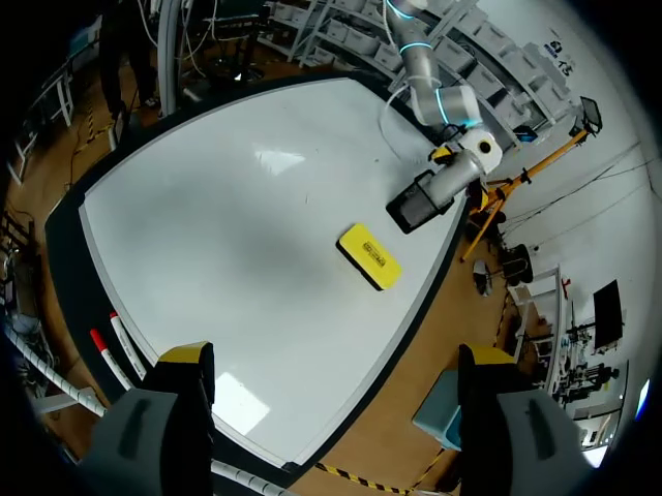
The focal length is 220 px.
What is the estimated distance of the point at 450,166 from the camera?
294mm

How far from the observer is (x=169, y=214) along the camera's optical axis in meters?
0.254

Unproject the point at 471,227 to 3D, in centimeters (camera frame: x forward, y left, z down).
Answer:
(177.3, -127.7, -24.0)

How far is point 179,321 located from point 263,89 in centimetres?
54.6

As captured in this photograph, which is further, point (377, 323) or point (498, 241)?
point (498, 241)

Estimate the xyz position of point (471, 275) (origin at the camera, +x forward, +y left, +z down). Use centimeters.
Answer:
(172.1, -123.7, 20.4)

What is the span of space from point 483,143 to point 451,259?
0.889 ft

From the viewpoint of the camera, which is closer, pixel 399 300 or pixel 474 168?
pixel 474 168

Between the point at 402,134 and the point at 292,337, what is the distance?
610 millimetres

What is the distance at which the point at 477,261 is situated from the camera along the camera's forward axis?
1813mm

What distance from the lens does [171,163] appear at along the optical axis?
0.276m

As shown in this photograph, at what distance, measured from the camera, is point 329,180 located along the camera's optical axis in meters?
0.388

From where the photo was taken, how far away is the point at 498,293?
6.044ft

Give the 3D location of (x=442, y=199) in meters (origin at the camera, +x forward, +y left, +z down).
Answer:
(0.323, -0.175, -0.088)

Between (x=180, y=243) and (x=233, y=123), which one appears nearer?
(x=180, y=243)

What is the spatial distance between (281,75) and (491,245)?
3.010 m

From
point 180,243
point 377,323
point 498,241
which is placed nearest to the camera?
point 180,243

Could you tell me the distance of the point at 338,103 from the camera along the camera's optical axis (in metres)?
0.501

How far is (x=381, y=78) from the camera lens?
161.7cm

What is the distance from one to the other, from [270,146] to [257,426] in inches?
18.13

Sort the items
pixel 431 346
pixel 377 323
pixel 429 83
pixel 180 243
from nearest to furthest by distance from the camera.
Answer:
1. pixel 180 243
2. pixel 377 323
3. pixel 429 83
4. pixel 431 346

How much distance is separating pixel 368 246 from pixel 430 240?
0.187 metres

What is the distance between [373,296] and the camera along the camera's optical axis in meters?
0.341
